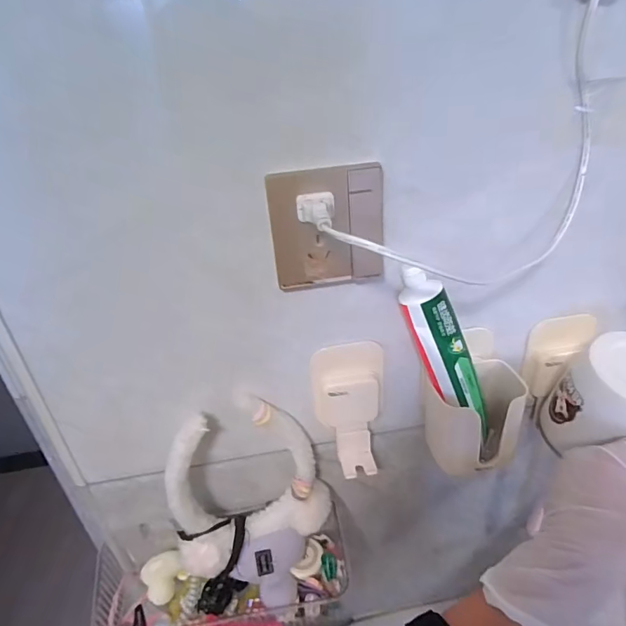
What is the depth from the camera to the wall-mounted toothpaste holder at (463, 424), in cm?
41.8
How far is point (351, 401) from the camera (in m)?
0.392
